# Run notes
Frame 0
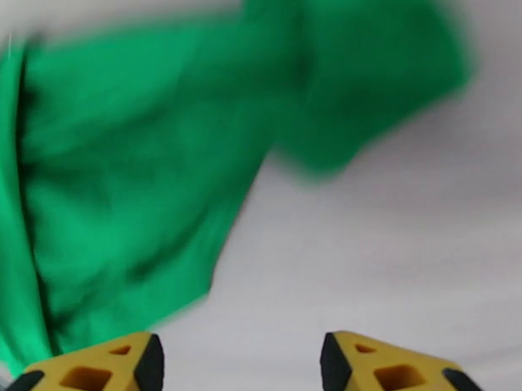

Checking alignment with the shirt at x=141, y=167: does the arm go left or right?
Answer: left
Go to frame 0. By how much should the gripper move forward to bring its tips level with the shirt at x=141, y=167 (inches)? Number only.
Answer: 4.2
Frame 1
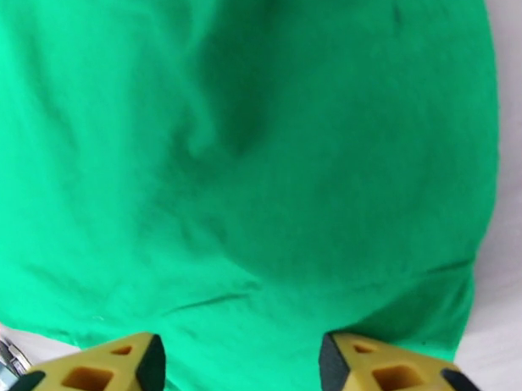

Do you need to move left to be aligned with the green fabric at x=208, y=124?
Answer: yes
